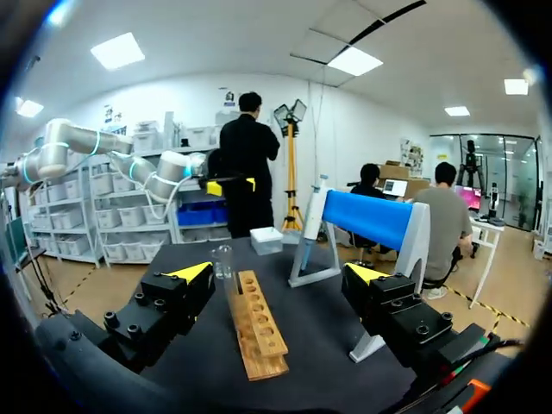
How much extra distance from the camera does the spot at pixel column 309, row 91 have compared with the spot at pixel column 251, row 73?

1.1 ft

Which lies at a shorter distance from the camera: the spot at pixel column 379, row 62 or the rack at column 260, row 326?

the rack at column 260, row 326

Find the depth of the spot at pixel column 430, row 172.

13.4 ft

